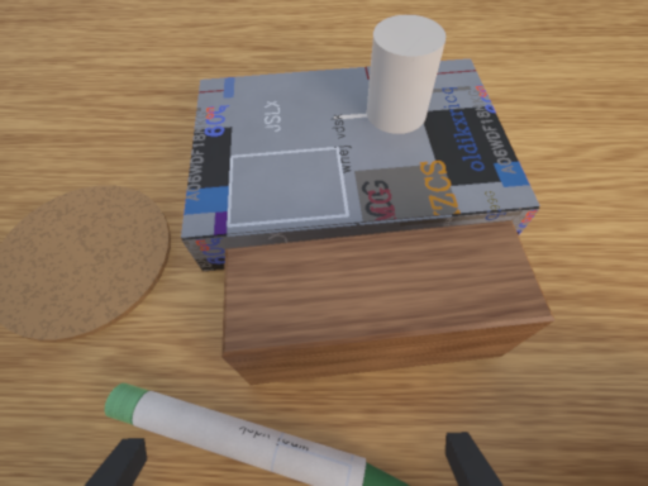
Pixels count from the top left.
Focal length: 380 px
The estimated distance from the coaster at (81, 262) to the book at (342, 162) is 15.4 centimetres.
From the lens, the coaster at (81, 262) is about 21.1 centimetres away.
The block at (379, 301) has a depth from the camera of 14.1 centimetres.
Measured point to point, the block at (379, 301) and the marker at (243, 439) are 8.0 centimetres apart.
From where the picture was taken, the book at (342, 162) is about 20.3 centimetres away.
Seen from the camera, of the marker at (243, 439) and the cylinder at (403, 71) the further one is the cylinder.
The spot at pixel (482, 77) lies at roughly 29.0 centimetres from the camera.
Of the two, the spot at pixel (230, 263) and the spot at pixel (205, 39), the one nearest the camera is the spot at pixel (230, 263).
